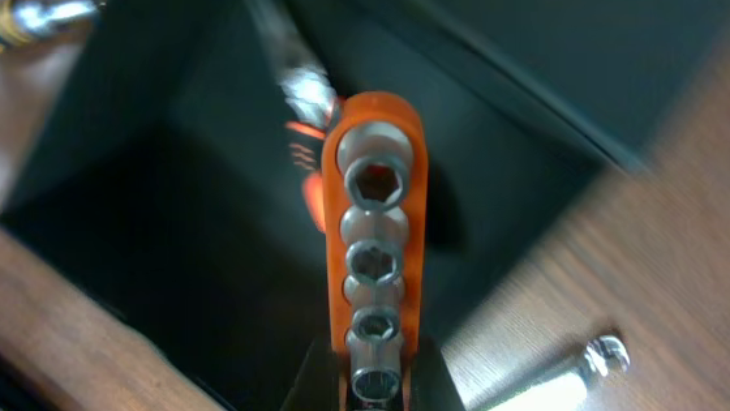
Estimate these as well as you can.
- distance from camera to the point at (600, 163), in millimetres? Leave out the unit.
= 142
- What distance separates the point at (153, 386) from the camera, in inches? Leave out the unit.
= 11.8
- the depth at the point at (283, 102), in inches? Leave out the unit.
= 9.4
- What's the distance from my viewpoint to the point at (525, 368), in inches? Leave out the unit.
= 9.4
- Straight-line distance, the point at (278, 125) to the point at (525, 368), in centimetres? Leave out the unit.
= 19.8
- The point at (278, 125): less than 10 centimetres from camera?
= No
